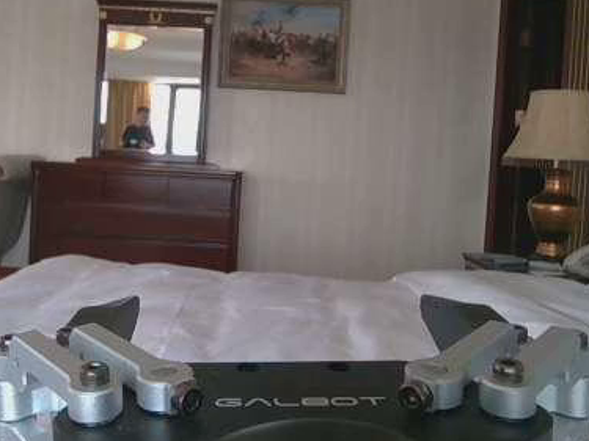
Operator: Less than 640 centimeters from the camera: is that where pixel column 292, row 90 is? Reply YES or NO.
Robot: YES.
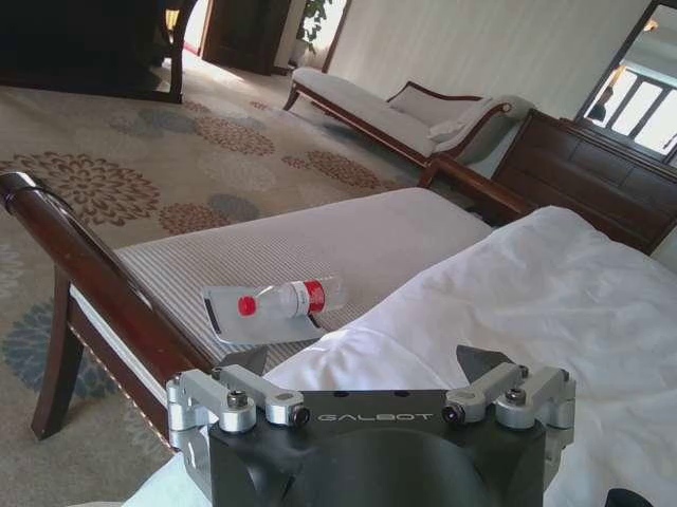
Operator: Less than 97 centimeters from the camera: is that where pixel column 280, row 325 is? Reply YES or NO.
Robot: YES.
